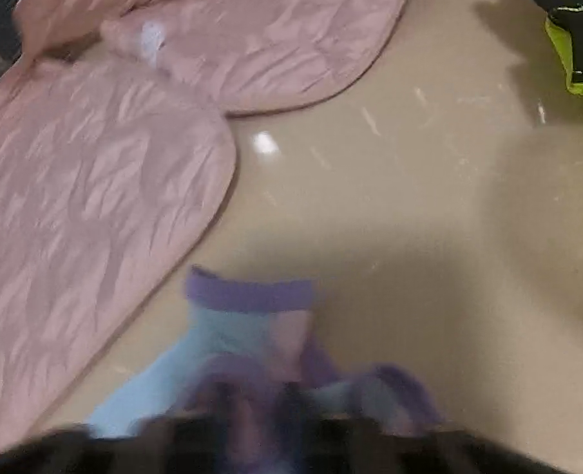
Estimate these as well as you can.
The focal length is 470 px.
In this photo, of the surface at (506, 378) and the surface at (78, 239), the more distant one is the surface at (78, 239).
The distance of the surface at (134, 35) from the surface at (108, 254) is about 0.238 m.
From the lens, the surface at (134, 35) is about 0.398 m away.
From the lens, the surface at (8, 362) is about 0.278 m away.
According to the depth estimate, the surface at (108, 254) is 0.269 m from the camera.
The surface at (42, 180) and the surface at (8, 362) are 0.180 m apart.
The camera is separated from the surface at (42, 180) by 0.390 m.
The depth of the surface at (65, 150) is 0.392 m.
